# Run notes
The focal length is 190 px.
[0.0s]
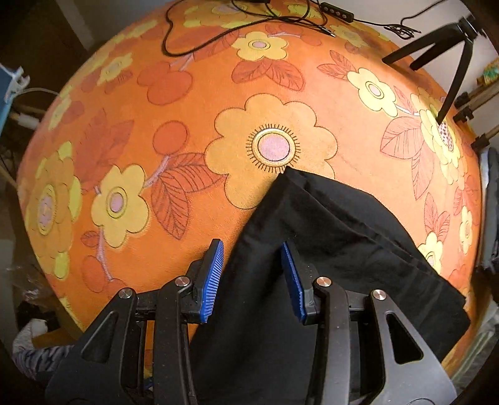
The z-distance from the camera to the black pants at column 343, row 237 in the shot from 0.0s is 11.4 centimeters.
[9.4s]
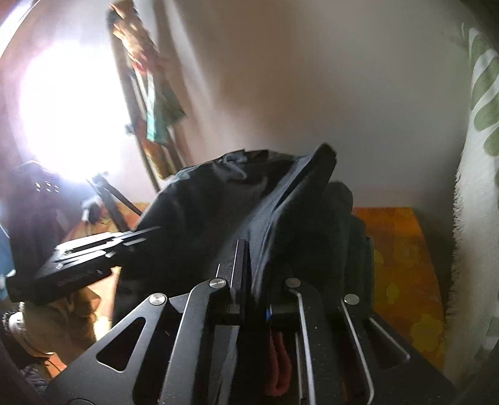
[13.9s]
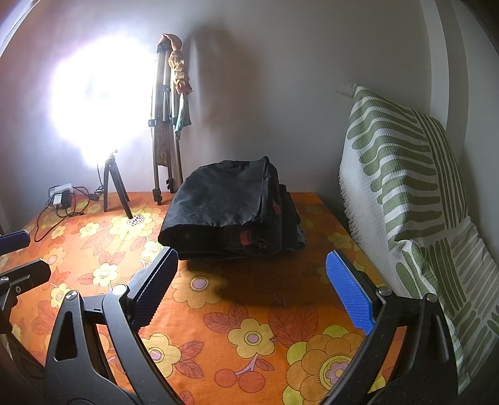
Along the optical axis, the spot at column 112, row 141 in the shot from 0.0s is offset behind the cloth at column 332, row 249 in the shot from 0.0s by 3.1 centimeters.
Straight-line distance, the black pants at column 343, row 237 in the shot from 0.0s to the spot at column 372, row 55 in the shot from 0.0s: 27.2 centimeters.
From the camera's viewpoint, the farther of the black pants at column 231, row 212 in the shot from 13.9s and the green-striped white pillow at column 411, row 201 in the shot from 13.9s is the green-striped white pillow.
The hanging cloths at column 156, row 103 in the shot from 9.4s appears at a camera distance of 23.2 centimeters.
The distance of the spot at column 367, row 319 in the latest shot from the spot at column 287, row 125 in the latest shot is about 58.3 centimeters.
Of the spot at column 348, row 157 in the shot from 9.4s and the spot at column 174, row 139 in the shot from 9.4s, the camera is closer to the spot at column 348, row 157 in the shot from 9.4s.
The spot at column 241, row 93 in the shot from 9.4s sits 28.7 centimeters from the camera.
